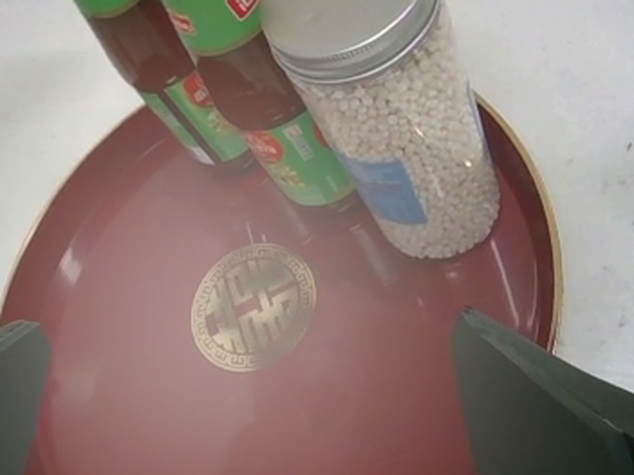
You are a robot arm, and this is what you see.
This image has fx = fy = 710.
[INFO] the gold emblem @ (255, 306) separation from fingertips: 0.217 m
